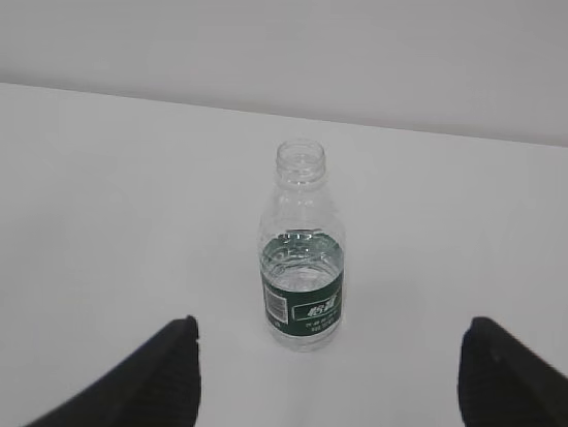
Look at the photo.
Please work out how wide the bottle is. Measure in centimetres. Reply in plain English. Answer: I'd estimate 5.8cm.
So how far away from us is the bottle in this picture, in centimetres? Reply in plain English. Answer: Estimated at 32.8cm.
